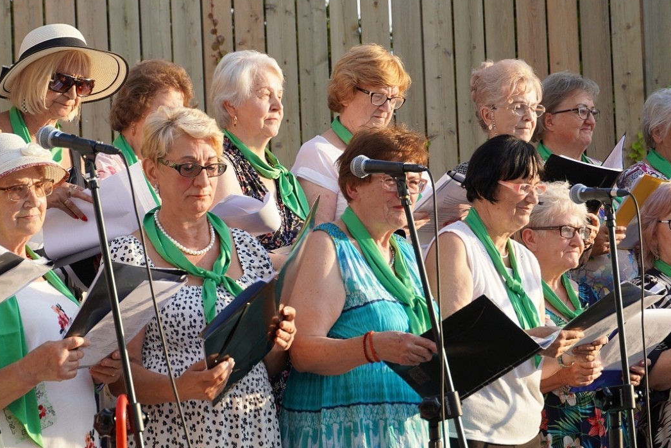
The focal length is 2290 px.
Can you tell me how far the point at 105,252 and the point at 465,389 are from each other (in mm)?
1822

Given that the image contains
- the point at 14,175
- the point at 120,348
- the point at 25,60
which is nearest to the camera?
the point at 120,348

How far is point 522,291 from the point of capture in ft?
29.7

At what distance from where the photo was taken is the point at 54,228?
8.56 metres

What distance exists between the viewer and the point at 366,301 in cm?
816

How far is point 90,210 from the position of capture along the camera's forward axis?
861cm

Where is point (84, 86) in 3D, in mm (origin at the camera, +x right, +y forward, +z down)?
(-1068, 9753, -582)

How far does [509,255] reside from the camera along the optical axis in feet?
30.4

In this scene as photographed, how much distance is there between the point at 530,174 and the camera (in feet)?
29.6

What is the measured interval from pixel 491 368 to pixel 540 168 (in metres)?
1.68

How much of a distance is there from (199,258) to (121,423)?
244 centimetres

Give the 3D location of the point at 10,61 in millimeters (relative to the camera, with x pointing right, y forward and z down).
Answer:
(-1886, 13312, -944)

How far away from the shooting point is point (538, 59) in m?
15.6

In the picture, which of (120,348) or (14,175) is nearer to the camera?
(120,348)

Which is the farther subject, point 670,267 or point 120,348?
point 670,267

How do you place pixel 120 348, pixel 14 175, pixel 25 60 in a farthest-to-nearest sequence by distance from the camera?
pixel 25 60 > pixel 14 175 > pixel 120 348

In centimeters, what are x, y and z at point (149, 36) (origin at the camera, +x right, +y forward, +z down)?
(-112, 1385, -113)

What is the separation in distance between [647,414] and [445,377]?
3323 mm

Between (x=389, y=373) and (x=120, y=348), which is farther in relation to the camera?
(x=389, y=373)

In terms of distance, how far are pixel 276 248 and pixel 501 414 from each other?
1802mm

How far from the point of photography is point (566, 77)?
12.6 m

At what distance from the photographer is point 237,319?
692 cm

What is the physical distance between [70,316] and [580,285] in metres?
4.06
